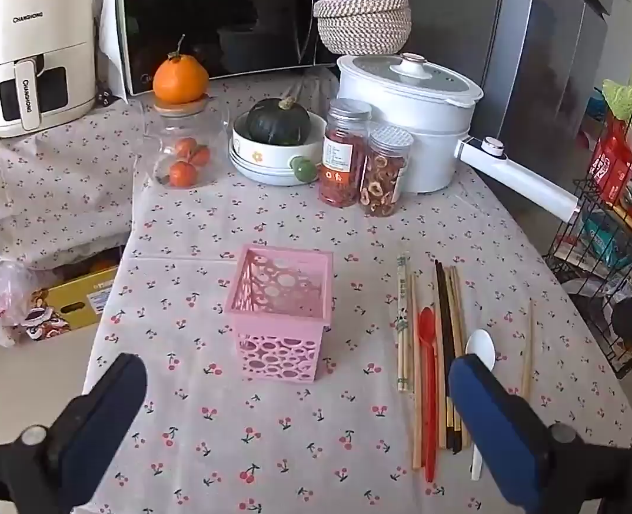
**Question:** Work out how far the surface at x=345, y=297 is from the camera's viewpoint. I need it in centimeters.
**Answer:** 39.9

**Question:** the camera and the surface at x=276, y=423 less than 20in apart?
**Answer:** Yep.

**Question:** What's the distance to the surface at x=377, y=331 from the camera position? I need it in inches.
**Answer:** 14.4

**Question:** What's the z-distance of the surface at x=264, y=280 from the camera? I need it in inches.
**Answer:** 12.6

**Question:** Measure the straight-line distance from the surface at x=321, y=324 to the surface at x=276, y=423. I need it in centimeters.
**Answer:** 10.8

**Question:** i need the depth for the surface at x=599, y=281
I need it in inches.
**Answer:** 19.1

